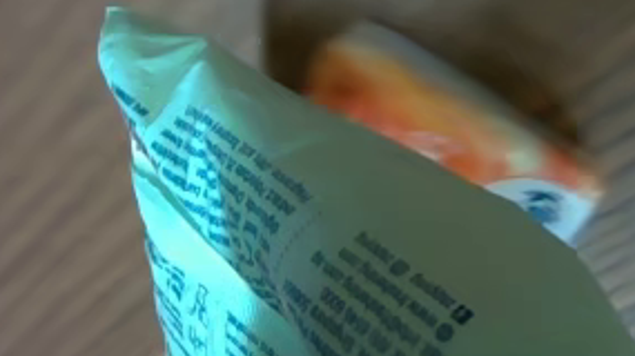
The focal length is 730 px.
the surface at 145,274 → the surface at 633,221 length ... 14.9 centimeters
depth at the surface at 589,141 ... 18.7 centimeters
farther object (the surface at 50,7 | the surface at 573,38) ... The surface at 50,7
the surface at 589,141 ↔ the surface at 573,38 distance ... 2.9 centimeters
